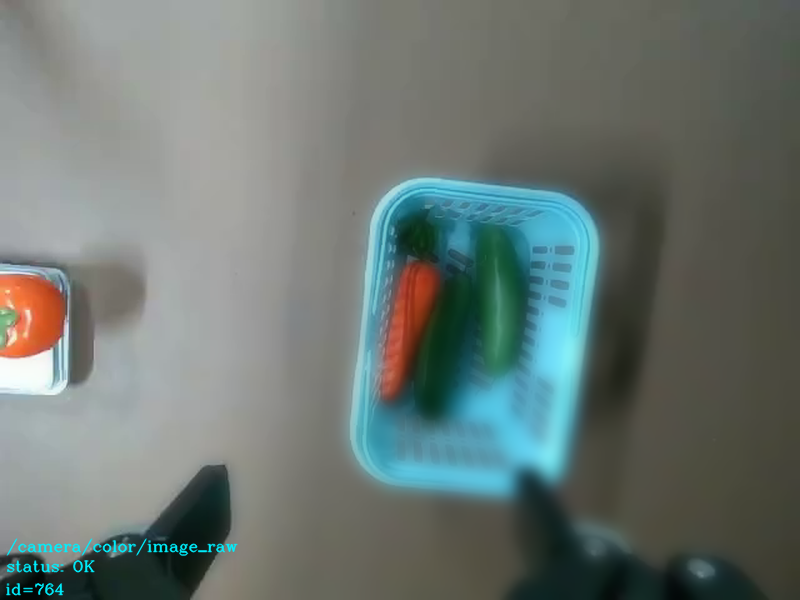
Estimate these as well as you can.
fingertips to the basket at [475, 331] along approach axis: 42.2 cm.
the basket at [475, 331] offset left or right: 9.5 cm to the right.
